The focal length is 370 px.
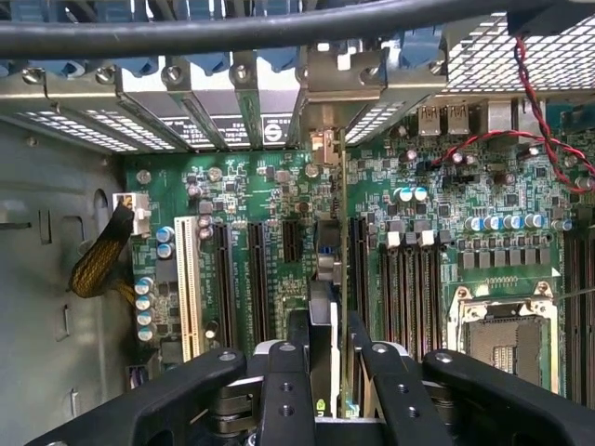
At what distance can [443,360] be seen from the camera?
0.346 ft

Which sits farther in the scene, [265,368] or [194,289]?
[194,289]

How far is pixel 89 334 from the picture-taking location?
7.14 inches

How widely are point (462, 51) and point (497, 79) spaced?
4.9cm

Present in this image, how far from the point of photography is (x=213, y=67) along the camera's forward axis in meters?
0.10

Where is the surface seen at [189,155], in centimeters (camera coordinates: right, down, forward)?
(-6.4, -4.3, 21.9)

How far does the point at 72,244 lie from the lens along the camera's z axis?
0.559 ft

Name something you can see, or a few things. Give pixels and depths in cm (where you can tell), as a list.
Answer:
- gpu (327, 269)
- yellow braided cable (98, 265)
- CPU socket (497, 325): 23.4 cm

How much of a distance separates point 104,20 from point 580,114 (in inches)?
10.39

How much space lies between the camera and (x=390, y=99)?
0.13m

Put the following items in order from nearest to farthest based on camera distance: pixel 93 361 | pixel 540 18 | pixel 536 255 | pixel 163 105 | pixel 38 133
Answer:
pixel 540 18, pixel 163 105, pixel 38 133, pixel 93 361, pixel 536 255

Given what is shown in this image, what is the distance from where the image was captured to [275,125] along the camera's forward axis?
6.55 inches

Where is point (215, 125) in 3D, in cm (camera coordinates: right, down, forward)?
(-3.6, -4.4, 16.0)

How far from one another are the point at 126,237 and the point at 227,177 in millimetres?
76

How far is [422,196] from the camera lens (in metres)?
0.22

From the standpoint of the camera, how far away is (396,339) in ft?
0.75

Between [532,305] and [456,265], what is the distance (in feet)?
0.19

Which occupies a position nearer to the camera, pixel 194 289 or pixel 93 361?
pixel 93 361
